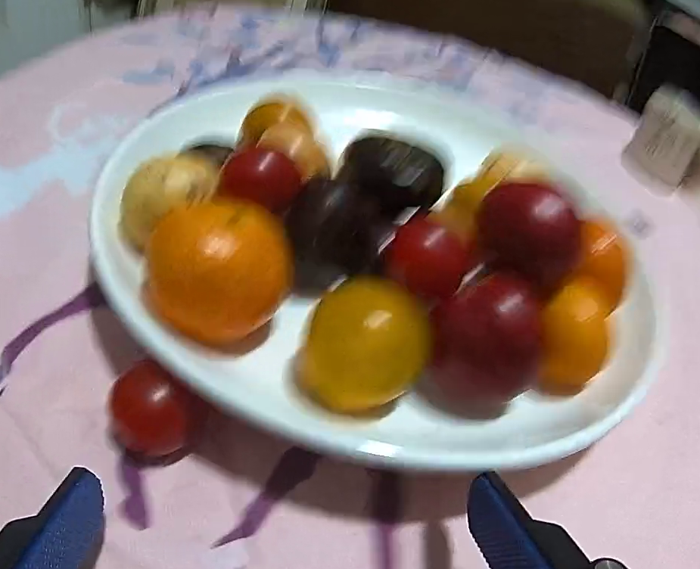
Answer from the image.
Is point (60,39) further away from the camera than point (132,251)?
Yes
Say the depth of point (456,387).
5.6 inches
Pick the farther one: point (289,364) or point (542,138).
Point (542,138)
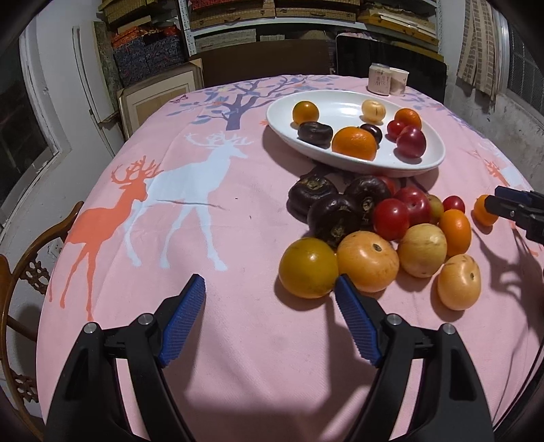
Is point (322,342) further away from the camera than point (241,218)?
No
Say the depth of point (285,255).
4.8 inches
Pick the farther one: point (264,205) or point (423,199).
Point (264,205)
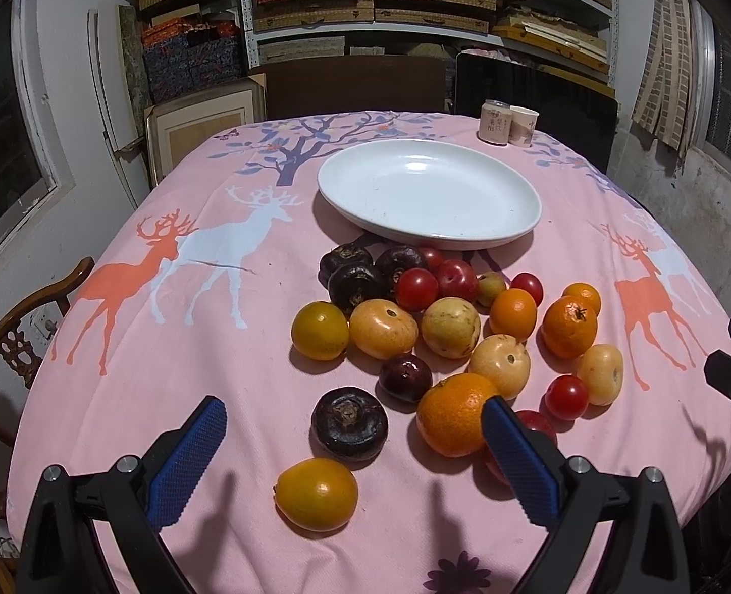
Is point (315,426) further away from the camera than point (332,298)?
No
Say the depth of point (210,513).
4.8 inches
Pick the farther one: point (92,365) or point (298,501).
Point (92,365)
